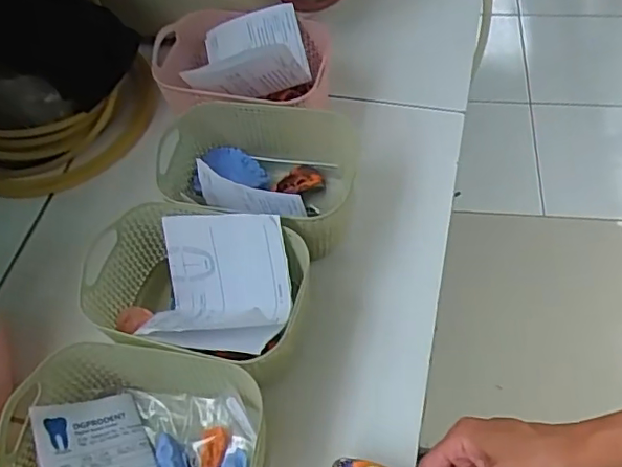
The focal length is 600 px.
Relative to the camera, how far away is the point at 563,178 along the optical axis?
2.00 m

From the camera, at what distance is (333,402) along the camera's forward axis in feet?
1.65

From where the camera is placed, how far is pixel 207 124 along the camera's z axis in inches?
22.72

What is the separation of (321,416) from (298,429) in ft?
0.08

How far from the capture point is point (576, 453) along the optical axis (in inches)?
14.99

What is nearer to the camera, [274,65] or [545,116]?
[274,65]

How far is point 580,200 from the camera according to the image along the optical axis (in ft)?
6.74

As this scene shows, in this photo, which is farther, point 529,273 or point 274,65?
point 529,273

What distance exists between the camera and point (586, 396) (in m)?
1.55

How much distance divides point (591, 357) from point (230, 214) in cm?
139.5

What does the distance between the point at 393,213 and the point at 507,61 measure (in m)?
1.65

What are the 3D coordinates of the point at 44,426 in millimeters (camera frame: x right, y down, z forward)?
(-186, 135, 419)

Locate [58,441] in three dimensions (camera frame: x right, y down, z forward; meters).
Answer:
(-0.177, 0.146, 0.420)

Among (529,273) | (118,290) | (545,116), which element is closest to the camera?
(118,290)

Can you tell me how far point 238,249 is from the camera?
488 mm

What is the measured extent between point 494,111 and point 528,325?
63.7cm

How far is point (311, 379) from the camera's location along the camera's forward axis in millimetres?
511

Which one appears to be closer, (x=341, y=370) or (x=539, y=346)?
(x=341, y=370)

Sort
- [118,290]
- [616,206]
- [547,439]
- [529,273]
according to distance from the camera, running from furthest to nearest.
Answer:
[616,206]
[529,273]
[118,290]
[547,439]

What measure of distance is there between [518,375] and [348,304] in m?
1.20

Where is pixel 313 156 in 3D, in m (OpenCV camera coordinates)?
(0.003, -0.076, 0.590)

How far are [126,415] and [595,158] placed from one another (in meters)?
1.87

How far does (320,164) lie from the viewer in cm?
58.4
